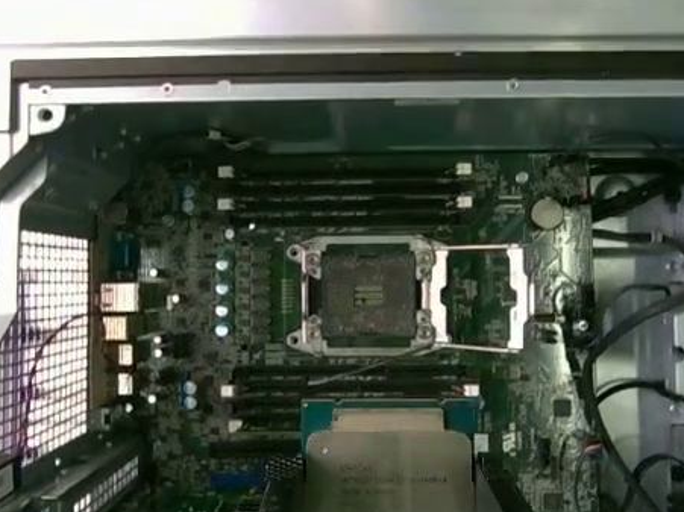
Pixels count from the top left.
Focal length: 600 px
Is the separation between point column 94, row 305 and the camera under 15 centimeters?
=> no
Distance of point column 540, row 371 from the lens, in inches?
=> approximately 15 inches
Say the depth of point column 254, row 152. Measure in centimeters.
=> approximately 38 centimeters
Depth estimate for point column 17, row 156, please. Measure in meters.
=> approximately 0.25 meters
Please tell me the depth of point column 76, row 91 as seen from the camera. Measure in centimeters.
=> approximately 24 centimeters
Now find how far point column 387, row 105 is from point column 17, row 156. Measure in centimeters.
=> approximately 16 centimeters
